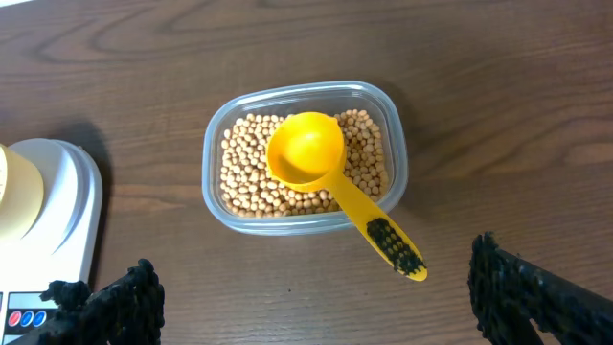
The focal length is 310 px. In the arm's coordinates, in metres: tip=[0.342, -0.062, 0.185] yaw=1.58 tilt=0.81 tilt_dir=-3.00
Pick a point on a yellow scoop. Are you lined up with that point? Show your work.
Yellow scoop: pixel (305, 151)
Where the gripper would land, going straight down: (334, 290)
Offset right in the picture ≈ -0.019 m
Offset up in the picture ≈ 0.112 m
Picture right, in the arm's axes = (cos(yaw), sin(yaw)) = (cos(1.58), sin(1.58)) = (-0.009, 1.000)
Picture up, in the arm's axes = (-sin(yaw), cos(yaw)) = (-1.000, -0.009)
Move = offset right × picture right + offset up × picture up = -0.019 × (-0.009, 1.000) + 0.112 × (-1.000, -0.009) = (-0.112, -0.020) m
Target = tip + move = (0.342, -0.062) + (-0.112, -0.020) = (0.230, -0.082) m
Length of the move = √((-0.112)² + (-0.020)²) = 0.114 m
Lined up (within 0.02 m)? 0.114 ≥ 0.02, so no
